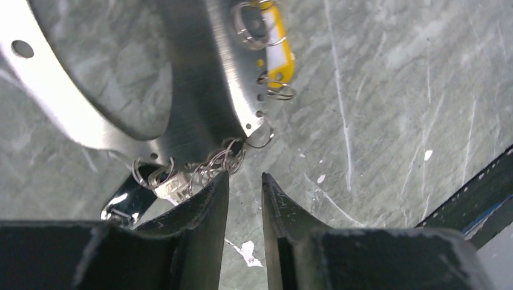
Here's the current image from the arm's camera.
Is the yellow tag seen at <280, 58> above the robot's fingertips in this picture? Yes.
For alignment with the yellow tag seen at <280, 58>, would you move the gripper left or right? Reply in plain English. Relative to my fingers, the yellow tag seen at <280, 58> is on my right.
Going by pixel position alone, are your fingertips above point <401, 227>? Yes.
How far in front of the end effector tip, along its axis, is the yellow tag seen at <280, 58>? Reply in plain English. Counting only the direction the gripper points, the yellow tag seen at <280, 58> is ahead of the jaw tips by 5.5 cm.
